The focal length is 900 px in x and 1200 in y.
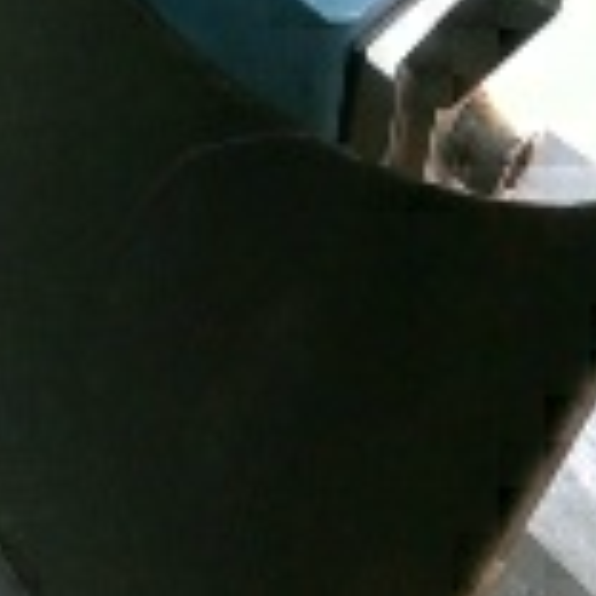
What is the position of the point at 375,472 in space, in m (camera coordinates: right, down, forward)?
(0.008, 0.014, 0.099)

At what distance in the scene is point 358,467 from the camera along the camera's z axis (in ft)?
0.327

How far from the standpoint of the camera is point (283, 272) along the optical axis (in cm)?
10.8

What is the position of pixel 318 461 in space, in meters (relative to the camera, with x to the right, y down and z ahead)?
(0.002, 0.014, 0.102)

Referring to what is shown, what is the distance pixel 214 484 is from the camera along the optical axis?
10.7 centimetres

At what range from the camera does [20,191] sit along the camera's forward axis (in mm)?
130

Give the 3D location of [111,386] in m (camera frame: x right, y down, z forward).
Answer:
(-0.025, 0.009, 0.117)

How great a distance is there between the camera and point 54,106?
130 millimetres

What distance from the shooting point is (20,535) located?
120 millimetres

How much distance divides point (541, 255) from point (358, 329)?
0.067 feet

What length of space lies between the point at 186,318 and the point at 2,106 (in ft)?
0.148

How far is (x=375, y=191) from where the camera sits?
0.343 ft

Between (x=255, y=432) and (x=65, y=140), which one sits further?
(x=65, y=140)

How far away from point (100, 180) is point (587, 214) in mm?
64

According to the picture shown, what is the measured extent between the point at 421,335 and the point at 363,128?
25mm

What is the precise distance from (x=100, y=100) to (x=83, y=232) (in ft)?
0.047

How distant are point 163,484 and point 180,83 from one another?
0.040m

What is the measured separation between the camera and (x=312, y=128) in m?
0.118

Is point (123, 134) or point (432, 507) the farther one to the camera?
point (123, 134)

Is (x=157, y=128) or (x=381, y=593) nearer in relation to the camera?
(x=381, y=593)

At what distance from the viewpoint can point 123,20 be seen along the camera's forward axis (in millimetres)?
126
